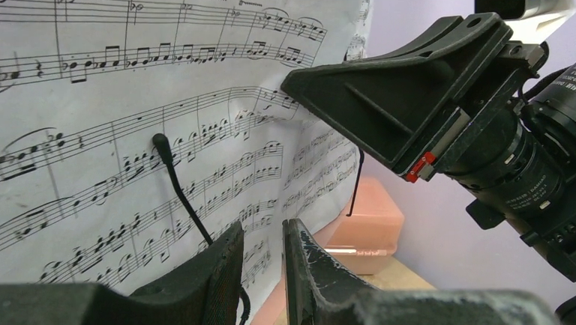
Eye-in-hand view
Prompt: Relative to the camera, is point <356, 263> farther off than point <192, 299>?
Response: Yep.

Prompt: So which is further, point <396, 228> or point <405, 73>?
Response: Point <396, 228>.

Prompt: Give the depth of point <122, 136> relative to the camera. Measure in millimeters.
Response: 120mm.

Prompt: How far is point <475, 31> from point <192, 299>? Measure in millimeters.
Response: 192mm.

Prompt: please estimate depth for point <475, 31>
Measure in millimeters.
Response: 175mm.

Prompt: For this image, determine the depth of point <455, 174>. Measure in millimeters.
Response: 216mm.

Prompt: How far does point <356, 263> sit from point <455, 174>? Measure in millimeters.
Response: 667mm.

